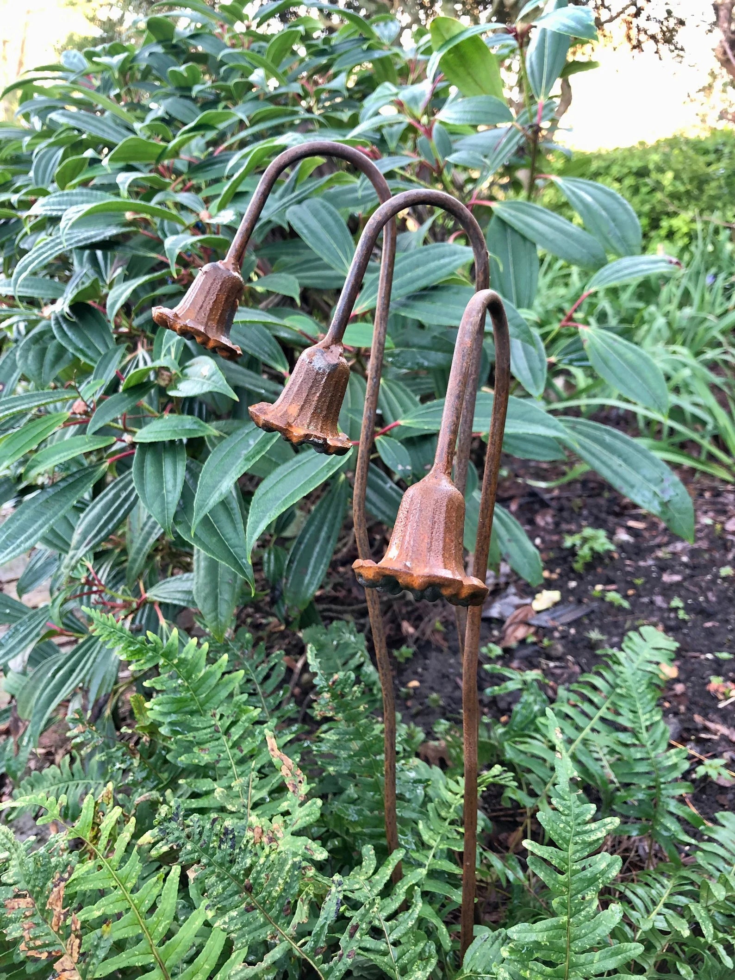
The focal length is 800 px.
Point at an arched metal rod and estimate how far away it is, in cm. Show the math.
Position in the image: (368, 409)
Edge pixels: (319, 140), (397, 846)
Span in the image = √((397 - 319)² + (846 - 140)²) = 710 px
True span ≈ 41.1 cm
Depth = focal length × true span / span in the image = 800 × 41.1 / 710 = 46.3 cm
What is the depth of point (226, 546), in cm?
58.0
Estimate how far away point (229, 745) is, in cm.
54.5
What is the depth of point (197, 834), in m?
0.46
